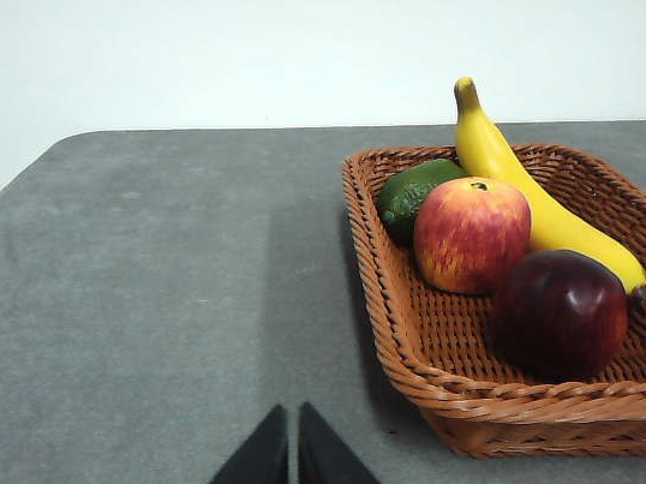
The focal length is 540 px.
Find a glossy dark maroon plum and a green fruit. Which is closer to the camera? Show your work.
Glossy dark maroon plum: at (557, 318), depth ≈ 24.7 cm
Green fruit: at (400, 198), depth ≈ 38.6 cm
Depths: 24.7 < 38.6
Closer: glossy dark maroon plum
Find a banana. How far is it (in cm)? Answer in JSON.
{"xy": [485, 155], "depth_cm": 39.3}
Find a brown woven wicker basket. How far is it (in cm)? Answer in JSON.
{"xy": [489, 408], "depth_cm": 20.4}
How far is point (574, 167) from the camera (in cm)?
42.3
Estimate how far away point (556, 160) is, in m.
0.43
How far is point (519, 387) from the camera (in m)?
0.21
